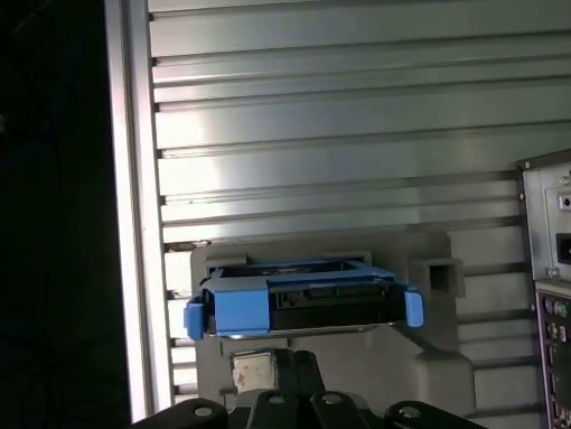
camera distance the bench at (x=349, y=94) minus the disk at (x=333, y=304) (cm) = 16.0
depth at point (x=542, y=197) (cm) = 37.7
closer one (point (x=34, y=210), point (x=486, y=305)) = point (x=486, y=305)
